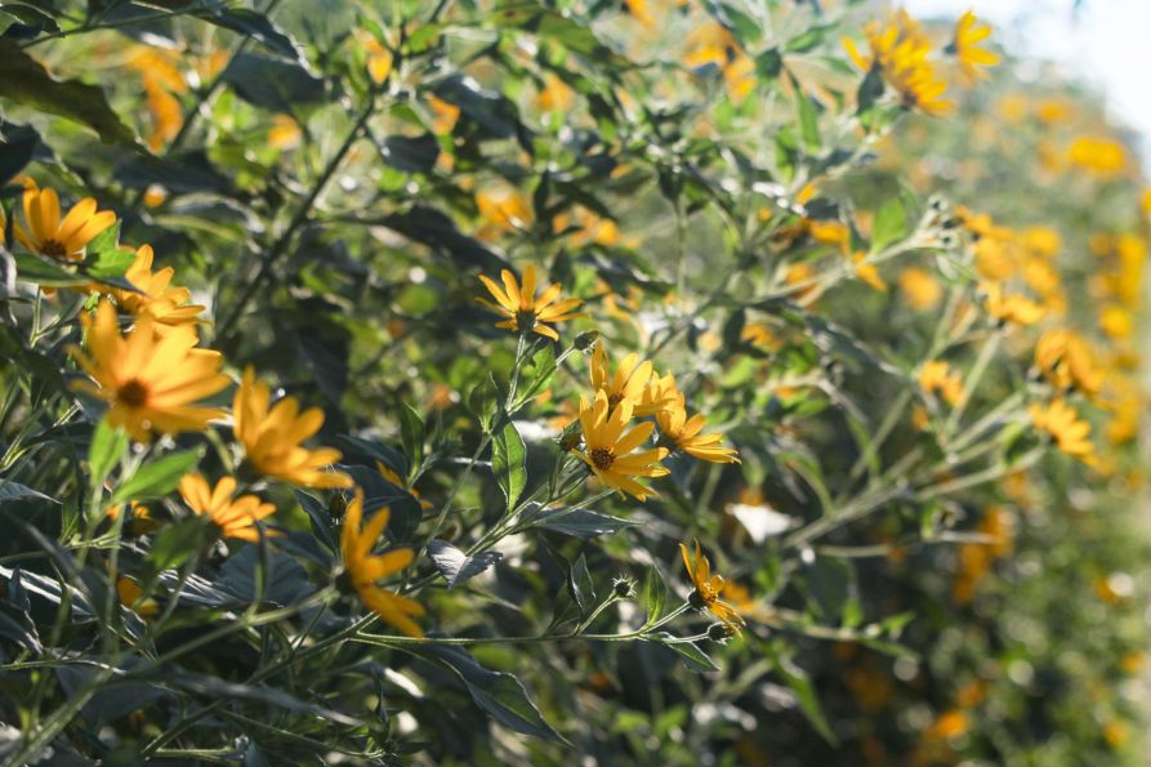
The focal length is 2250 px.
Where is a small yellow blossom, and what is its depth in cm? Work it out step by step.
Location: (148, 374)
Opposite edges: (80, 319), (219, 415)
Span in pixels = sqrt((219 - 80)^2 + (415 - 319)^2) = 169 px
Real span ≈ 7.6 cm
Depth = focal length * real span / span in pixels = 2250 * 7.6 / 169 = 101.2 cm
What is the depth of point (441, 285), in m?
1.212
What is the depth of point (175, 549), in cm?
102.1
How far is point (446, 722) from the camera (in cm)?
115.8
